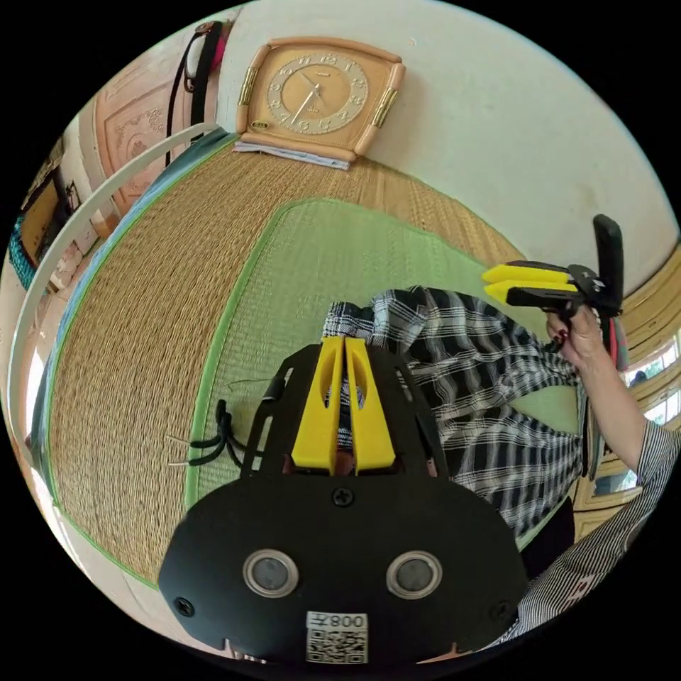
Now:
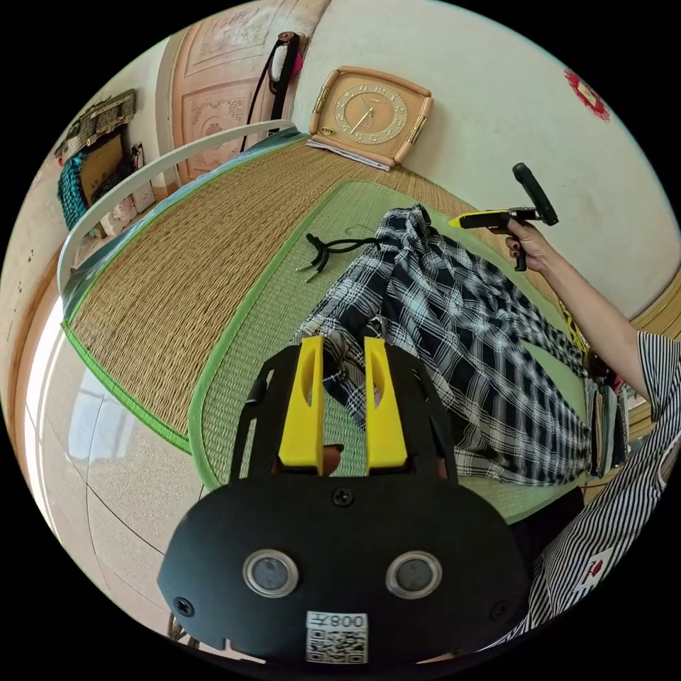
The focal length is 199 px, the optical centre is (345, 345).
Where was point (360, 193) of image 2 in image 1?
[306, 227]
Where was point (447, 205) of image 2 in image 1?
[427, 208]
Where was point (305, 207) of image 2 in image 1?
[220, 295]
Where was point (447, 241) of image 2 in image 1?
[439, 298]
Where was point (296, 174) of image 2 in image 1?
[210, 214]
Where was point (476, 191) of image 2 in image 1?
[460, 183]
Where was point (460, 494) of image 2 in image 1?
on the gripper
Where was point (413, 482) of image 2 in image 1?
on the gripper
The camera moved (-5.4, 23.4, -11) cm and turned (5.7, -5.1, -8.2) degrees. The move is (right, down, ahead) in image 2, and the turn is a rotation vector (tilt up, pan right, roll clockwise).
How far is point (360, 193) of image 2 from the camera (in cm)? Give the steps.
Match in image 1: (306, 227)
Lens distortion: too large to triangulate
Depth: about 46.1 cm
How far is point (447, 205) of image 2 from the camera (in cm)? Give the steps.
Match in image 1: (427, 208)
Lens distortion: too large to triangulate
Depth: about 60.5 cm
